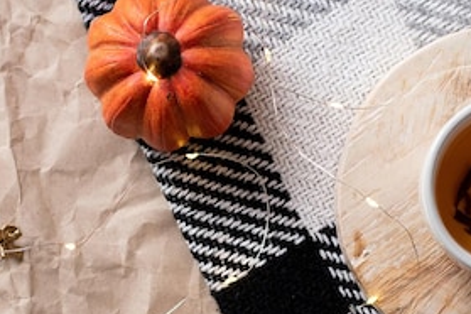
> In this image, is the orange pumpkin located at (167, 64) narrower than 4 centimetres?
nope
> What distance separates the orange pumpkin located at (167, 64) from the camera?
0.824 metres
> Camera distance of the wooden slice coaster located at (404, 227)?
0.838 metres
